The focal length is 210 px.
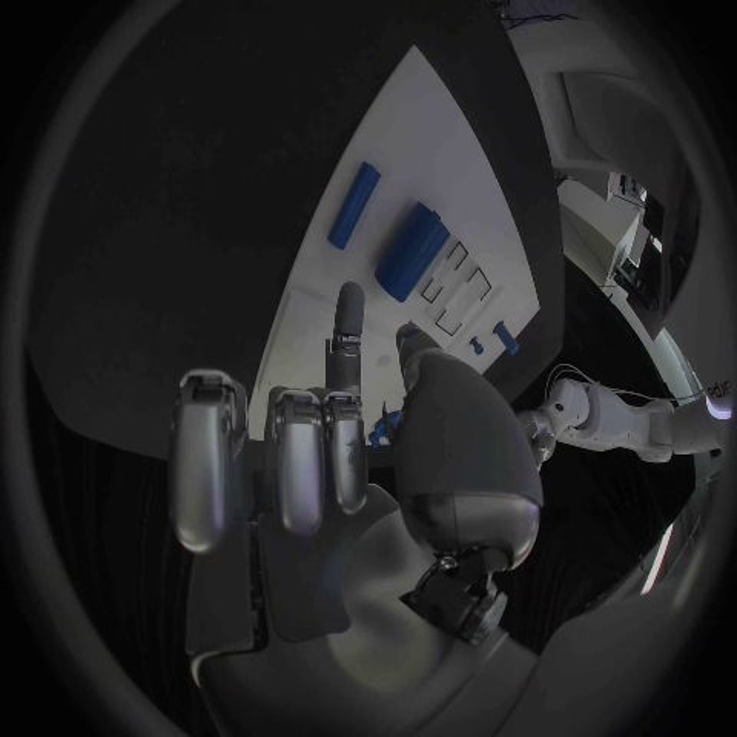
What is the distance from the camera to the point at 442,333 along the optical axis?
0.825ft

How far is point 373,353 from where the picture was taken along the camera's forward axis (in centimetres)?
22.1

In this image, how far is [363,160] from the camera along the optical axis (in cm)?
11.2

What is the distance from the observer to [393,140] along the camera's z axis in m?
0.11

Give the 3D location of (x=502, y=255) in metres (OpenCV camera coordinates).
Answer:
(0.166, -0.107, 0.200)

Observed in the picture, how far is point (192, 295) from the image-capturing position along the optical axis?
0.424 ft

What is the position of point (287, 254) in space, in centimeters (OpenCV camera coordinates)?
(-5.7, -6.9, 14.1)

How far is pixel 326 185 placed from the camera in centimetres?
11.8

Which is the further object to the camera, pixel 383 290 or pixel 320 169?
pixel 383 290

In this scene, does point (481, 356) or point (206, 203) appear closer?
point (206, 203)

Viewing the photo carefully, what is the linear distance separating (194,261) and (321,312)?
10.9cm

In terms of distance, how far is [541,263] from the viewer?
9.12 inches

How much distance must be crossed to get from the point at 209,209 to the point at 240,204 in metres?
0.02

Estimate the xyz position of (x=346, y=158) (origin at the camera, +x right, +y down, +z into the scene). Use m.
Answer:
(-0.011, -0.108, 0.107)

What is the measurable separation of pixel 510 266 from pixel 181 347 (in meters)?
0.38

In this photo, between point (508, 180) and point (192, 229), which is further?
point (508, 180)

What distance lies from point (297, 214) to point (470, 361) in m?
0.30

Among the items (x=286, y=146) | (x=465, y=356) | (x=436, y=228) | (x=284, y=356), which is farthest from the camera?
(x=465, y=356)

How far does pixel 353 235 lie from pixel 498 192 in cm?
15.2

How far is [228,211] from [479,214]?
214 millimetres

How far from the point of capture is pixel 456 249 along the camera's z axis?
0.17 meters

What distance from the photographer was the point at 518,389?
0.56 metres

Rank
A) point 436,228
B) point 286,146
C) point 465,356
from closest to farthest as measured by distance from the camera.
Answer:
point 286,146 < point 436,228 < point 465,356
